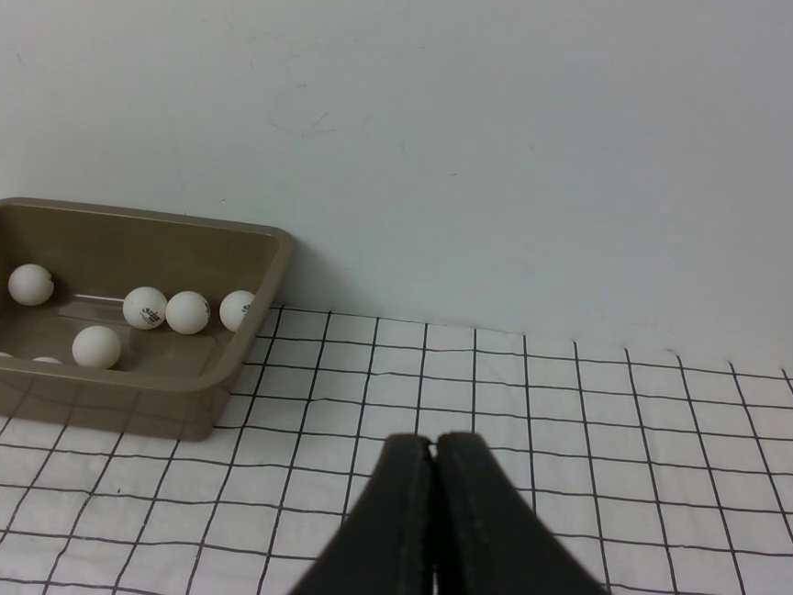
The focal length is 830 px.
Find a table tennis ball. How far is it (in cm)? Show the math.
Location: (96, 345)
Endpoints: (72, 347), (120, 347)
Apparent size = 120 - 72 = 48 px
Real size ~ 4.0 cm
Depth = focal length * real size / apparent size = 830 * 4.0 / 48 = 69.2 cm
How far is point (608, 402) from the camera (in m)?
0.733
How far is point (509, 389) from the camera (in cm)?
74.2
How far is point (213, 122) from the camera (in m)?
0.724
